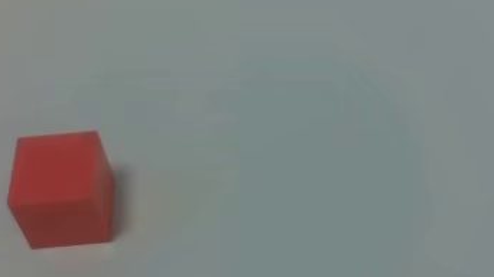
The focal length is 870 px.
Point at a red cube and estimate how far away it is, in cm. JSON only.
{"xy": [62, 188], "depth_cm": 37.9}
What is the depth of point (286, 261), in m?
0.391
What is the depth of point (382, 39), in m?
0.476
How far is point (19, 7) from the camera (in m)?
0.517
